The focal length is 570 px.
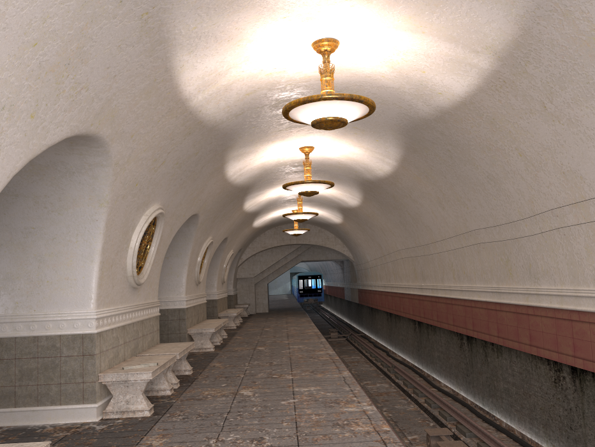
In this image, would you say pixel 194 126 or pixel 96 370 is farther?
pixel 194 126

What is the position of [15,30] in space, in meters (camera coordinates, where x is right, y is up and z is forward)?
(-1.66, 1.13, 3.35)

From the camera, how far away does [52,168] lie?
5.85m

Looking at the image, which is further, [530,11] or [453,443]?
[453,443]

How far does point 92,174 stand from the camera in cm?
593

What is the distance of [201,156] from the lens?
27.8 feet

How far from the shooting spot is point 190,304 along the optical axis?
13107 millimetres

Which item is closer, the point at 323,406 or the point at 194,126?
the point at 323,406

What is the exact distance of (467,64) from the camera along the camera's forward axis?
5.93 m

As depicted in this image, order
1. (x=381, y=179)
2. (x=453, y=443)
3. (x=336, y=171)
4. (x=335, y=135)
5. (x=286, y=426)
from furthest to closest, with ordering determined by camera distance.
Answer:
1. (x=336, y=171)
2. (x=381, y=179)
3. (x=335, y=135)
4. (x=453, y=443)
5. (x=286, y=426)

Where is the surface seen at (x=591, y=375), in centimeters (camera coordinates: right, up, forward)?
(342, -177, 653)

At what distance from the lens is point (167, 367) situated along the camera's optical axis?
731 centimetres

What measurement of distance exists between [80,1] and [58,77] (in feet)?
2.08

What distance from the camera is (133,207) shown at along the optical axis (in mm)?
7191

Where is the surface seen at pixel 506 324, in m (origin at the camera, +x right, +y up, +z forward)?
(3.25, -1.56, 8.76)

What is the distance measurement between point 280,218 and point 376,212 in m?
7.85

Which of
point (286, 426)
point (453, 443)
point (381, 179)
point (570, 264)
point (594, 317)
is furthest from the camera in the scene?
point (381, 179)

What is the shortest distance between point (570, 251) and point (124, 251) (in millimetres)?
5522

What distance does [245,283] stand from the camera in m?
26.6

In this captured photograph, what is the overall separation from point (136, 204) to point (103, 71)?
296cm

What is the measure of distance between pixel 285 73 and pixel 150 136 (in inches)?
71.0

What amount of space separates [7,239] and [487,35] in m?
5.50

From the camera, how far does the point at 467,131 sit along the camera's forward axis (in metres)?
7.39
